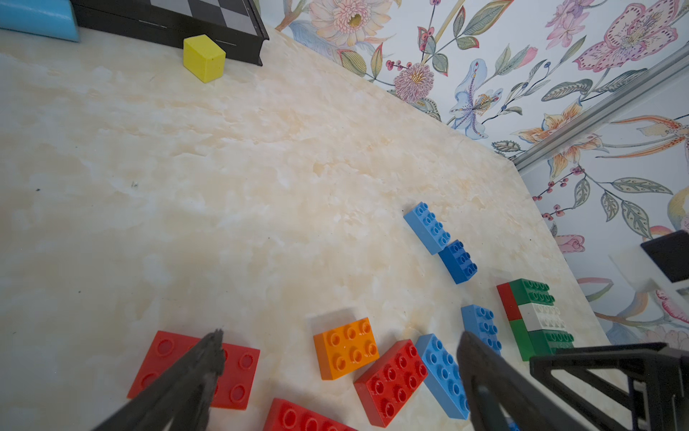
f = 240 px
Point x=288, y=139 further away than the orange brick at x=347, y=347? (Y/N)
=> Y
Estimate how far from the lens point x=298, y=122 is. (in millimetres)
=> 322 millimetres
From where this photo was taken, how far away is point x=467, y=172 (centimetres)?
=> 51.7 centimetres
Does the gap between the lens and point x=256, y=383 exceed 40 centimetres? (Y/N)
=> N
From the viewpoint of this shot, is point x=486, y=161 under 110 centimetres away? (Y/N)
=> Y
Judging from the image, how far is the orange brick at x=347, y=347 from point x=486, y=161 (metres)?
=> 0.578 metres
